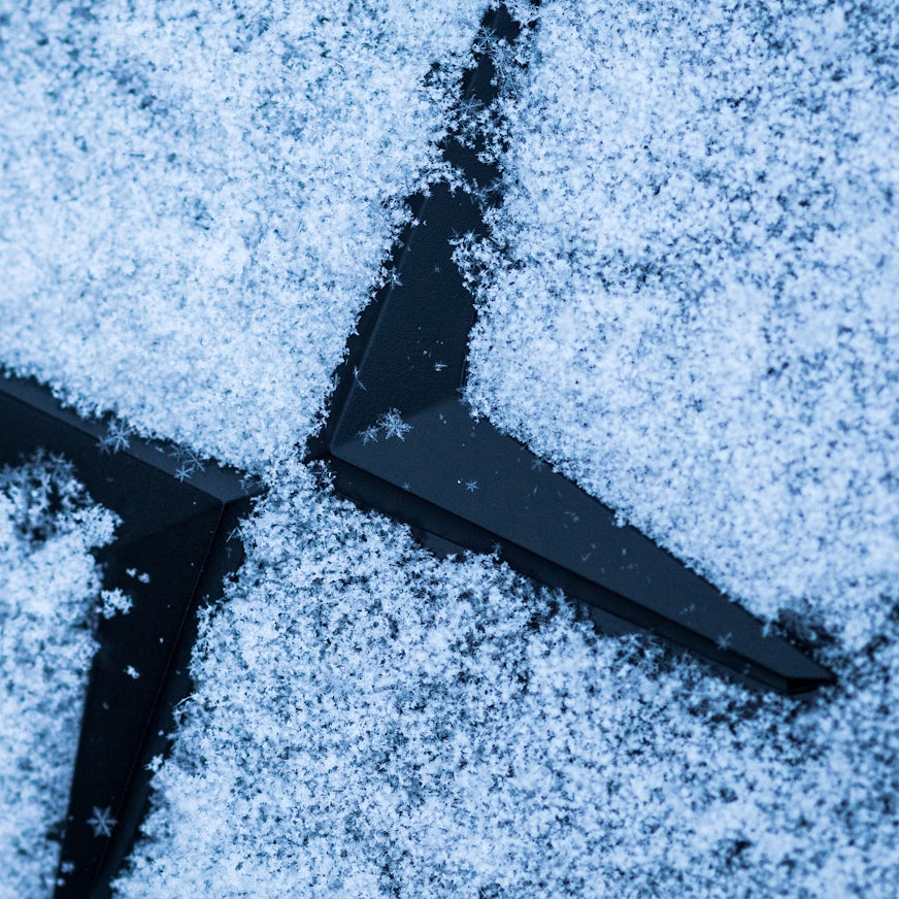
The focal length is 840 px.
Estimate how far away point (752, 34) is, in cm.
5.5
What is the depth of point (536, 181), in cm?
5.6
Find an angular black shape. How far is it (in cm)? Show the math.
Pixel: (490, 468)
Endpoints: (397, 246), (773, 690)
Span in the image = √((773 − 397)² + (690 − 246)²) = 582 px
True span ≈ 3.7 cm
Distance = focal length × true span / span in the image = 840 × 3.7 / 582 = 5.3 cm
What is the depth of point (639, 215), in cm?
5.5
